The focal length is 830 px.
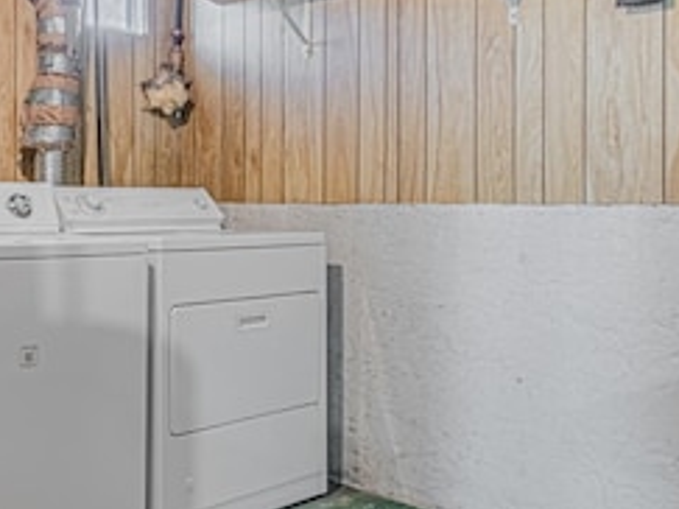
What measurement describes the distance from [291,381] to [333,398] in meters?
0.35

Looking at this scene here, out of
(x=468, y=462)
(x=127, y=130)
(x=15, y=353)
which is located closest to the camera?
(x=15, y=353)

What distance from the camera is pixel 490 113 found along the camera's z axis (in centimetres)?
277

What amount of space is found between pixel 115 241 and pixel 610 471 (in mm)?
1517

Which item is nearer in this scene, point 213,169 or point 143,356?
point 143,356

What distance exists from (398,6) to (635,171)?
98cm

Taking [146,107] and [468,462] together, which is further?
[146,107]

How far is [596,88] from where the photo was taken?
101 inches

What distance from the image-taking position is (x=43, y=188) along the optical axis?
2.68 m

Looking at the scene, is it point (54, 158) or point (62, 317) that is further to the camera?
point (54, 158)

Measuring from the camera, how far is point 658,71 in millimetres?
2457

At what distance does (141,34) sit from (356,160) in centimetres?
110

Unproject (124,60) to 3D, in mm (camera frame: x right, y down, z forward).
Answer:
(-902, -811, 3324)

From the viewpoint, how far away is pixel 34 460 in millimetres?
2046

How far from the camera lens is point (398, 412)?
2942mm

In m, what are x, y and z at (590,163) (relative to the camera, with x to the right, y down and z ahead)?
(0.69, -0.27, 2.59)

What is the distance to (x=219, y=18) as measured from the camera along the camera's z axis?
345 centimetres

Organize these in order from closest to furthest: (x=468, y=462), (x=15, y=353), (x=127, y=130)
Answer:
1. (x=15, y=353)
2. (x=468, y=462)
3. (x=127, y=130)

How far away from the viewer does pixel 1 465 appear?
1.97m

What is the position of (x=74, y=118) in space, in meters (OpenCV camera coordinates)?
(-0.98, -0.50, 2.92)

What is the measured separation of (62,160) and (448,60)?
56.4 inches

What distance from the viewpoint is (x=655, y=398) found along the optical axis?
96.8 inches

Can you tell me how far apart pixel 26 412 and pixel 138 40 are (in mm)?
1891
